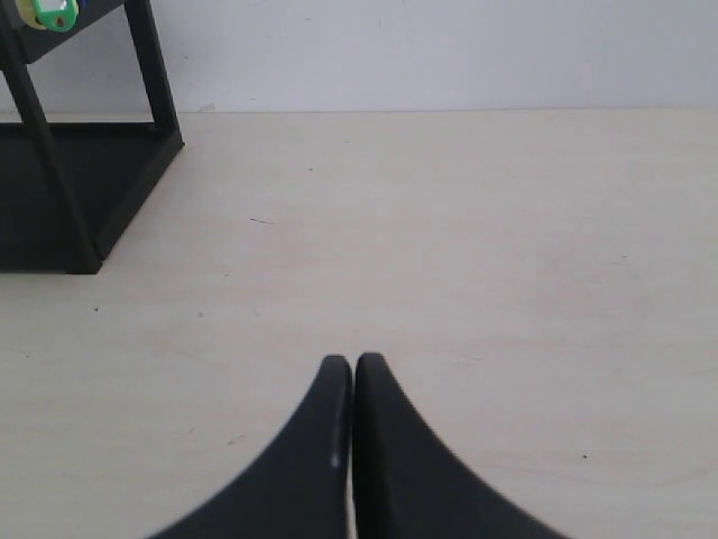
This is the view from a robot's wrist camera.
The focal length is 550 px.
Of the rack seen at (67, 191) and the spot at pixel (333, 186), the shallower in depth is the rack seen at (67, 191).
The camera depth at the spot at pixel (649, 172) is 531 mm.
Comparing the spot at pixel (405, 396) with the spot at pixel (164, 326), the nearer to the camera is the spot at pixel (405, 396).
Of the two, the spot at pixel (509, 202) and the spot at pixel (231, 469), the one nearest the camera is the spot at pixel (231, 469).
The distance of the rack seen at (67, 191) from the spot at pixel (333, 186) is about 227 mm.
